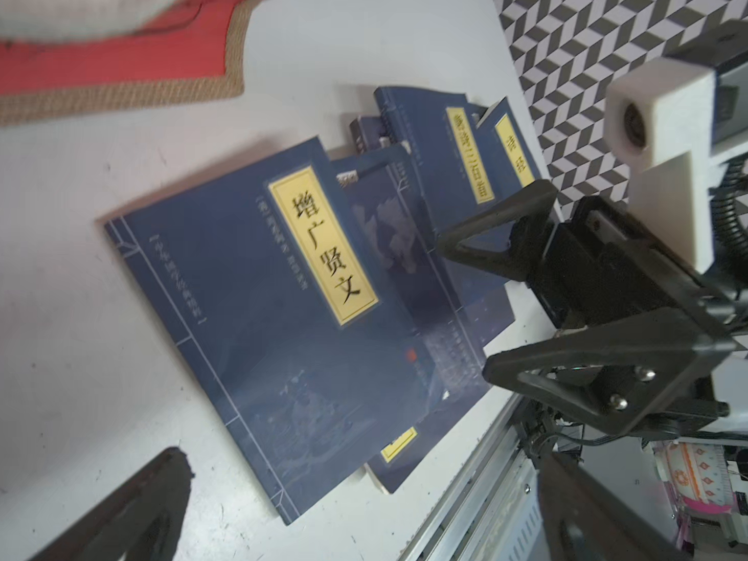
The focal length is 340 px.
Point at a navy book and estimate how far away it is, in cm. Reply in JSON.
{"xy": [251, 261], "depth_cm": 20.9}
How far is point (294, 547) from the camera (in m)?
0.212
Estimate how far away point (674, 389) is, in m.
0.146
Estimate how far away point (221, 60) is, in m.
0.218
